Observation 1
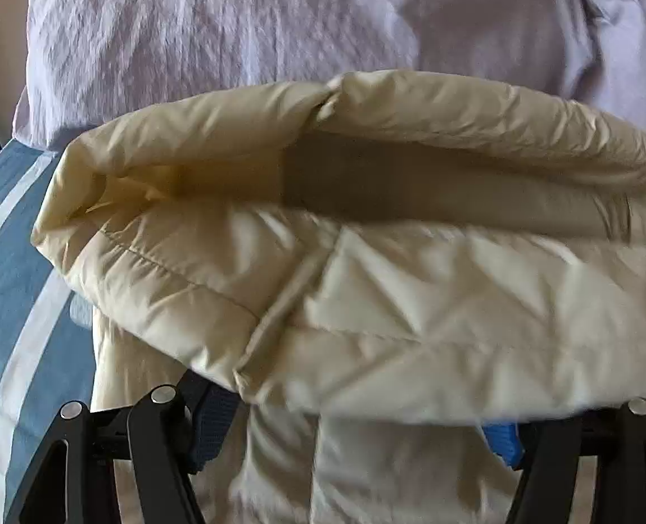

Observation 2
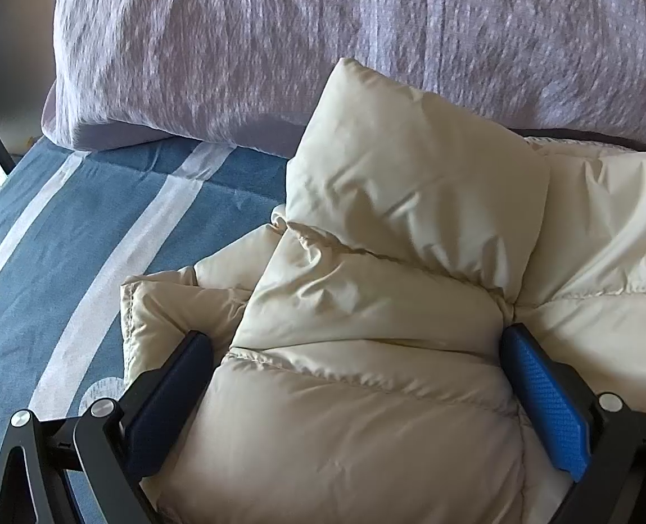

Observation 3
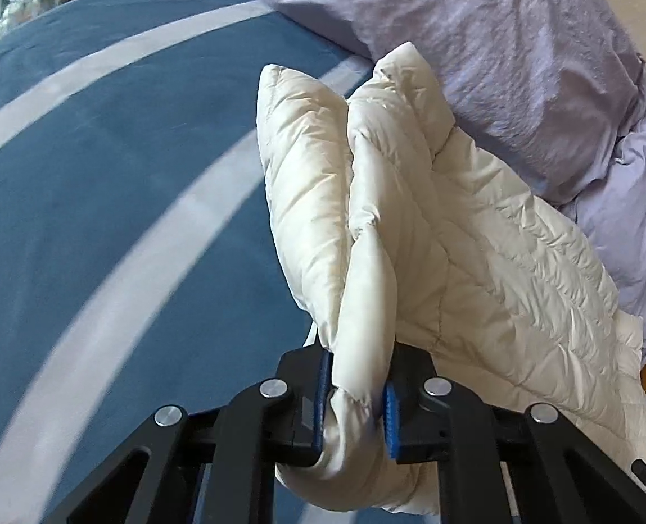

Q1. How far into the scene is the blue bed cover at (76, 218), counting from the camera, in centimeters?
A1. 14.1cm.

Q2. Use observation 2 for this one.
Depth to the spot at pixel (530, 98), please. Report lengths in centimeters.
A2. 10.6cm.

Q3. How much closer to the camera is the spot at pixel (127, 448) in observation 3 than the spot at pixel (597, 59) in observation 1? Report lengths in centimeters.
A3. 14.0cm.

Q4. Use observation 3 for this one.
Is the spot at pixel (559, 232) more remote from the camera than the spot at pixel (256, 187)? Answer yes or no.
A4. Yes.

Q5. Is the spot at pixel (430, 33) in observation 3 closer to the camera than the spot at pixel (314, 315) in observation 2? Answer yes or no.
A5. No.

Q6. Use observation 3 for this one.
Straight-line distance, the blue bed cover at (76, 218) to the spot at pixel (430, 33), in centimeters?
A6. 36.5cm.

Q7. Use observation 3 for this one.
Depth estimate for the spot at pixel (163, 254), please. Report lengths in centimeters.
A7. 16.2cm.

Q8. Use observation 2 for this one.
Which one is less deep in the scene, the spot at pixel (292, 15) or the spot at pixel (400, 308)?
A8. The spot at pixel (400, 308).

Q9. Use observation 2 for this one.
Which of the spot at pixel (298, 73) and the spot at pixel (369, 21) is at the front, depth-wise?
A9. The spot at pixel (369, 21).

